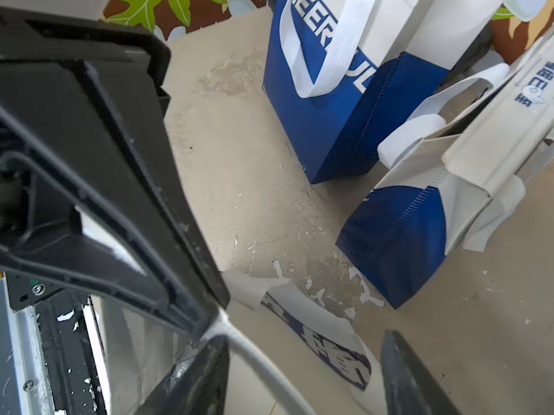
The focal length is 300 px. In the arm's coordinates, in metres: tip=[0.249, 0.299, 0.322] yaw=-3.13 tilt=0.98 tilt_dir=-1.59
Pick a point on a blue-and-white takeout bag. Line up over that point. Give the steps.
Blue-and-white takeout bag: pixel (378, 18)
Spot straight below the gripper: (289, 361)
Offset right in the image ≈ 0.069 m
Offset up in the image ≈ 0.254 m
Image right, in the arm's axes = (cos(yaw), sin(yaw)) = (cos(-3.13), sin(-3.13)) = (-1.000, -0.012)
Image up, in the arm's axes = (-sin(yaw), cos(yaw)) = (0.012, -1.000)
Move = offset right * image right + offset up * image up = 0.069 * (-1.000, -0.012) + 0.254 * (0.012, -1.000) = (-0.066, -0.255) m
New position = tip + move = (0.249, 0.299) + (-0.066, -0.255) = (0.183, 0.044) m
Distance to move = sqrt((-0.066)^2 + (-0.255)^2) = 0.263 m
Lined up to begin with (within 0.02 m)? 0.263 >= 0.02, so no
